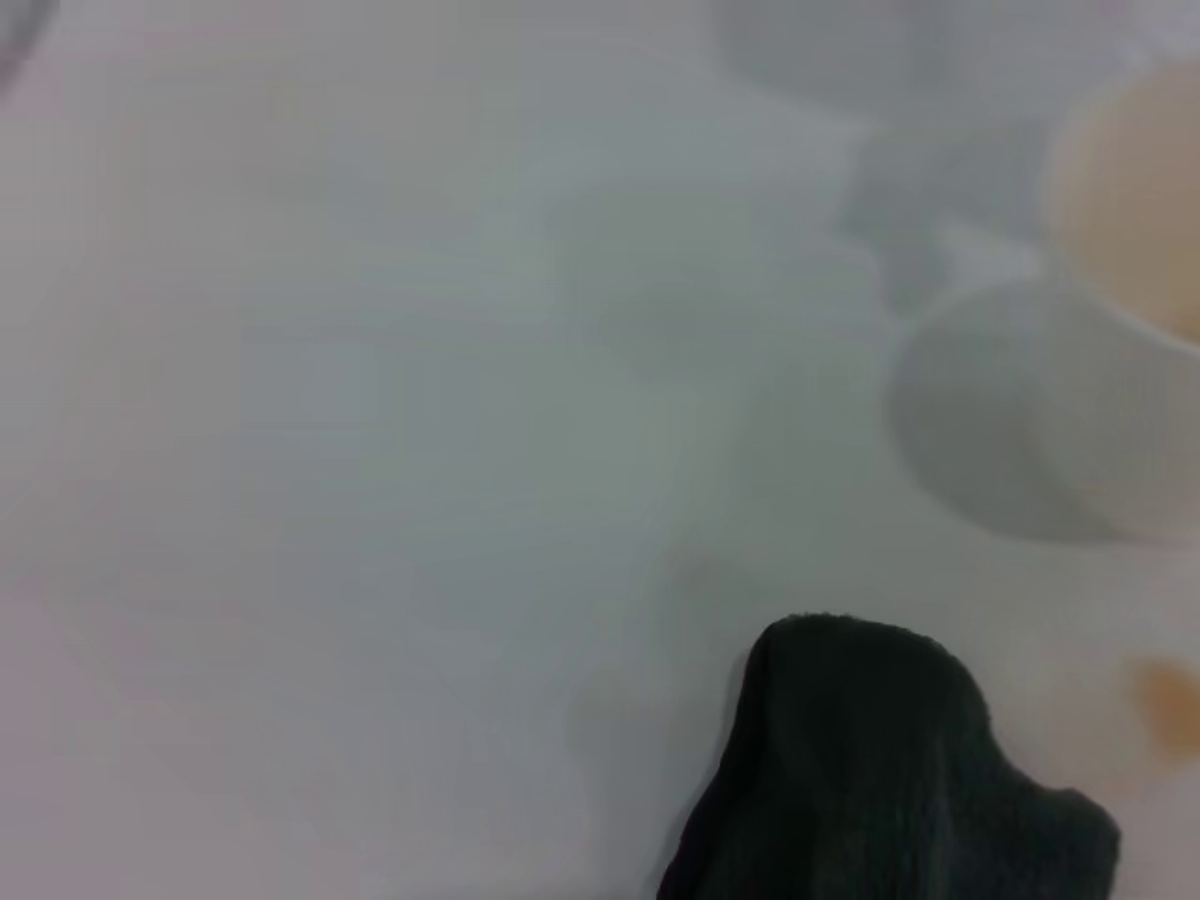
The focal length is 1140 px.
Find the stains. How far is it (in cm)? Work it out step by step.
Position in the image: (1174, 705)
Edge pixels: (1166, 660), (1166, 760)
Span in pixels = 760 - 660 = 100 px
Actual span: about 2.0 cm
Depth = focal length * actual span / span in pixels = 1140 * 2.0 / 100 = 22.8 cm
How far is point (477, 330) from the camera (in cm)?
30.3
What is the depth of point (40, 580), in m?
0.284
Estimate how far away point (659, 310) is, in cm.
29.8
